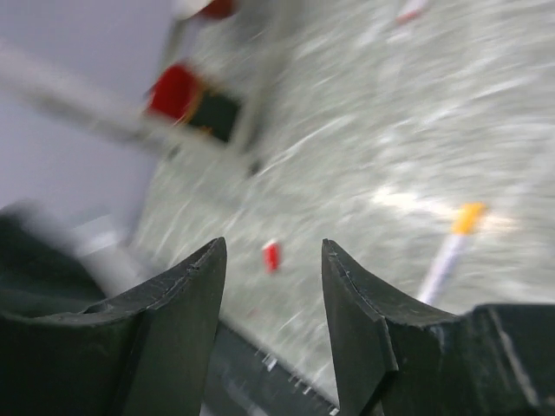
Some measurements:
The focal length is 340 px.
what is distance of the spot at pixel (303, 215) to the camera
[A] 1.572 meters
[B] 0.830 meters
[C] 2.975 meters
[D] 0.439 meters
[D] 0.439 meters
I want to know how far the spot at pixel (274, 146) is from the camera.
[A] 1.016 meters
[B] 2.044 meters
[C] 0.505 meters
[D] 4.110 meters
[C] 0.505 meters
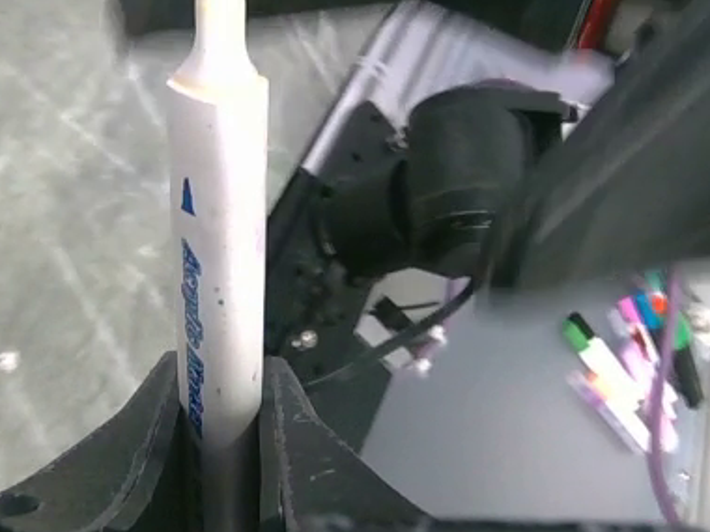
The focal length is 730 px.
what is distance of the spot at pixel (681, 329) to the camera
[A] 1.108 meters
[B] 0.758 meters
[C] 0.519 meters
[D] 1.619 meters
[B] 0.758 meters
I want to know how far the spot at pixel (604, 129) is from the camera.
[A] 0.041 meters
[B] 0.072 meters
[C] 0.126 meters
[B] 0.072 meters
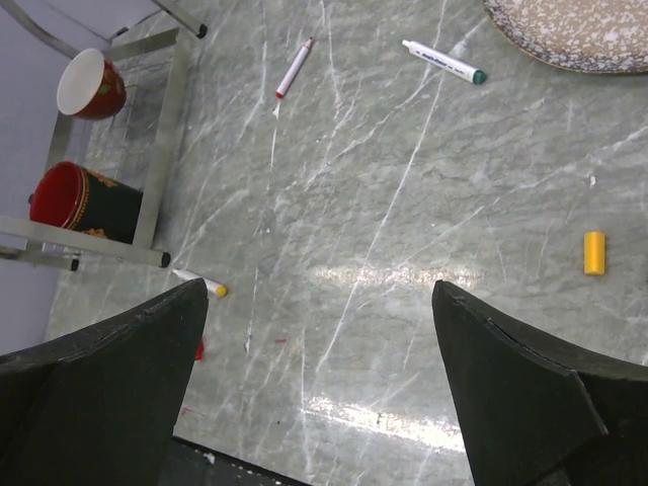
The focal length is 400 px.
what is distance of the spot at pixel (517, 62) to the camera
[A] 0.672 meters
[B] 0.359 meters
[B] 0.359 meters
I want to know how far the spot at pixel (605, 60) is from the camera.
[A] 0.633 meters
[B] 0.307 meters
[B] 0.307 meters
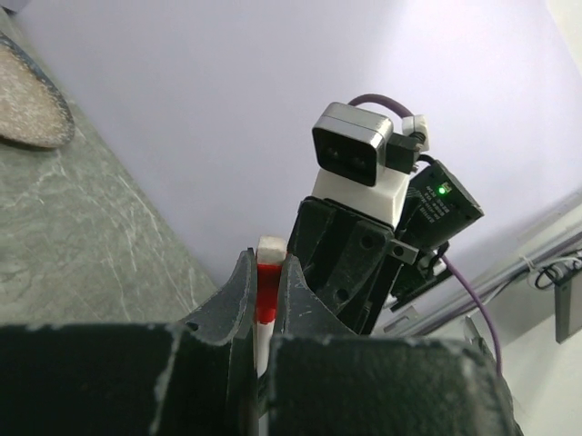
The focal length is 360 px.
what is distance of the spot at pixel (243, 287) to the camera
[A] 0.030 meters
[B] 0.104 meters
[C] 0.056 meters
[B] 0.104 meters
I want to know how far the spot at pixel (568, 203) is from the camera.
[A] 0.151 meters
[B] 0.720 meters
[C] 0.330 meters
[B] 0.720 meters
